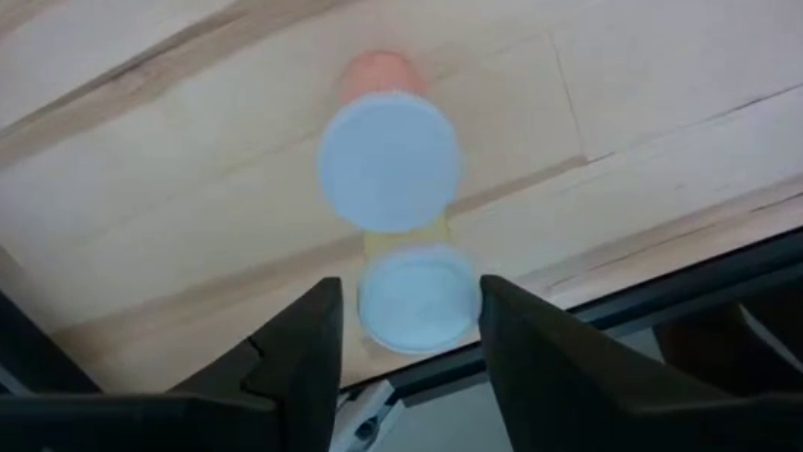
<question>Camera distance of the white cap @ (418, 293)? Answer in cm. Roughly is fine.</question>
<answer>10 centimeters.</answer>
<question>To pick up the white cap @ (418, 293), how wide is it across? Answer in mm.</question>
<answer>25 millimeters.</answer>
